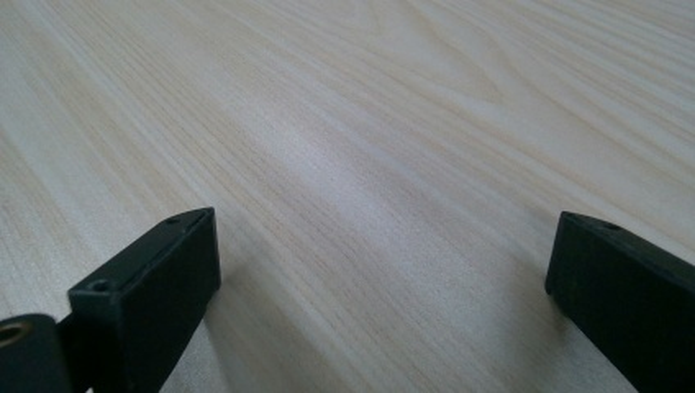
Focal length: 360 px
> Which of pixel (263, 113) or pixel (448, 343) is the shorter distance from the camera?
Pixel (448, 343)
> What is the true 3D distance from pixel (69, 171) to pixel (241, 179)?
Roughly 6 cm
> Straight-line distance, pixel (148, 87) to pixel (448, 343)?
Roughly 14 cm
